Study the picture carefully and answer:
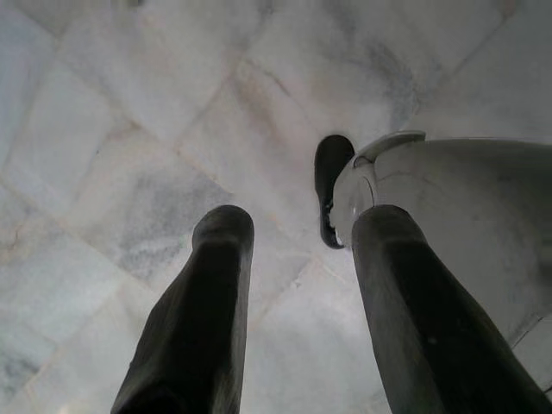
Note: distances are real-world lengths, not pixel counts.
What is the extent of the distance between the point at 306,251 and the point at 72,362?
0.52 m

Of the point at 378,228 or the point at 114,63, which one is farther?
the point at 114,63

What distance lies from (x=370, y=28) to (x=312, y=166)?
0.24 m

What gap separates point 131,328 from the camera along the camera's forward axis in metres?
0.66

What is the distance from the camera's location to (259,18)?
0.56 meters

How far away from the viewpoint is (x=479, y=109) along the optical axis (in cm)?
55.6

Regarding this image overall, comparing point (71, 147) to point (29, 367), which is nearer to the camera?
point (71, 147)

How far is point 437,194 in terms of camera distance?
0.15 metres

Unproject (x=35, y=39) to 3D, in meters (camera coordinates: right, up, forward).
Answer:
(-0.416, 0.283, 0.588)

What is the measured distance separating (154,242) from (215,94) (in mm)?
286

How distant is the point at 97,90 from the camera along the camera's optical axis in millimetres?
592

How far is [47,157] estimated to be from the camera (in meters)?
0.62

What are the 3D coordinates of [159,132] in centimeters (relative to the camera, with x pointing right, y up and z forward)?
(-20.5, 12.5, 59.6)

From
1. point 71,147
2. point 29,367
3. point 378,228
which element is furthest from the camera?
point 29,367

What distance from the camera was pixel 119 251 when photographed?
0.64 meters

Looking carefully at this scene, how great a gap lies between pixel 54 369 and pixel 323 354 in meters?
0.54

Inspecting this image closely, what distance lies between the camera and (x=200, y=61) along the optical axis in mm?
575

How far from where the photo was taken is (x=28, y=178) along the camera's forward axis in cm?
62.7

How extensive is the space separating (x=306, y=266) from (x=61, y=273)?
46.6 centimetres

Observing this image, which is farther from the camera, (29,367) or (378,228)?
(29,367)

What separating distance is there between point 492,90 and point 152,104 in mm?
559

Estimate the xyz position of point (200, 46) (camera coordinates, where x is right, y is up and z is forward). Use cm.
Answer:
(-13.0, 26.3, 57.1)

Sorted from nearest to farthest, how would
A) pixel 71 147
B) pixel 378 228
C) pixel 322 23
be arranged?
pixel 378 228, pixel 322 23, pixel 71 147
